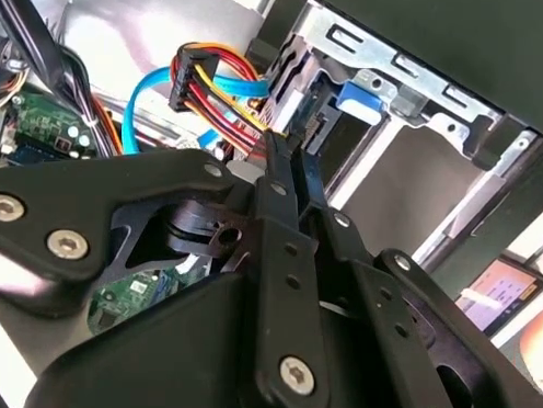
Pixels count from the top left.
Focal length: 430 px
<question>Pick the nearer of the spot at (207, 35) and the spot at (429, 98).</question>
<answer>spot at (429, 98)</answer>
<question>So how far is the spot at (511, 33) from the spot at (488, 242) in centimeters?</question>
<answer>8.1</answer>
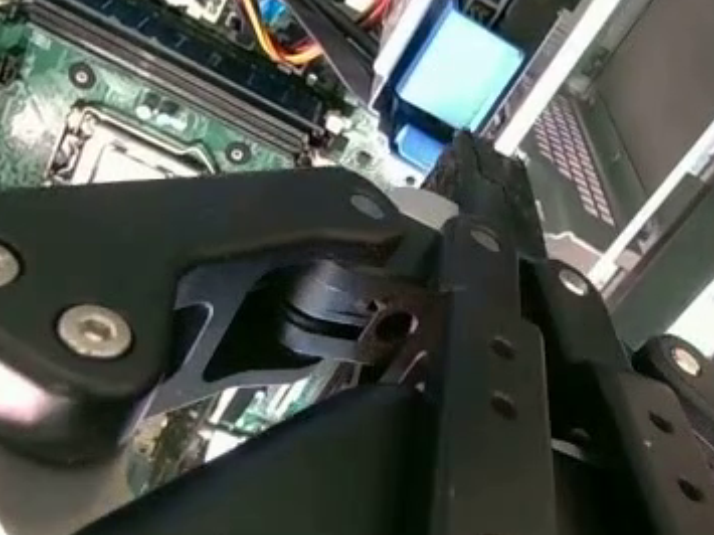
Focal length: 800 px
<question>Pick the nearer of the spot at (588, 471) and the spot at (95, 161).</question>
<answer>spot at (588, 471)</answer>
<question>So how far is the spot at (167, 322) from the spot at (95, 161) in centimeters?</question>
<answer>31.9</answer>
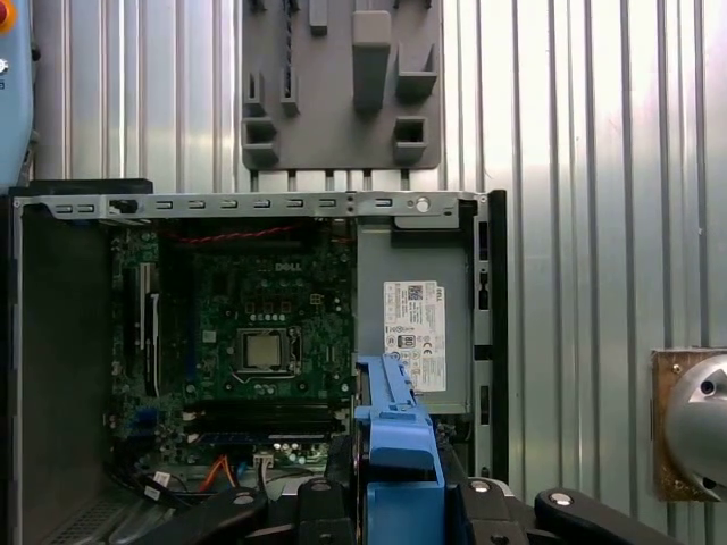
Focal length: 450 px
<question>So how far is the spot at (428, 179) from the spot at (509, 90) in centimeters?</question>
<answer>12.9</answer>
